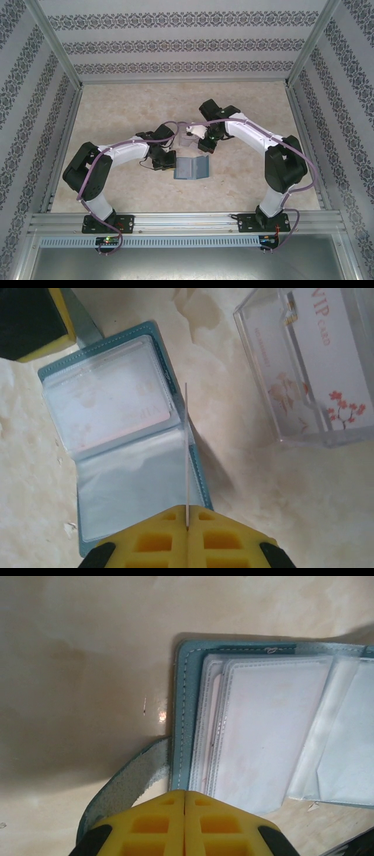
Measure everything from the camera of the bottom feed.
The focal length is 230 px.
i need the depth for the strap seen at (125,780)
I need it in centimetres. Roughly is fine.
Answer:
I'd estimate 9 centimetres.
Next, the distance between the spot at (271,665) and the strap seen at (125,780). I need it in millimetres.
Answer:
76 millimetres
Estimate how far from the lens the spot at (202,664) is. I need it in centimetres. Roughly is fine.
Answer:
It's 9 centimetres away.
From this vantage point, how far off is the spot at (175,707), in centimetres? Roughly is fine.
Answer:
I'd say 9 centimetres.
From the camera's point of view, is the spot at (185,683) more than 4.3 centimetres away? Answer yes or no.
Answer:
Yes
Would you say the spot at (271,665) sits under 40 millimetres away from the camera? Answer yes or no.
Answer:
No
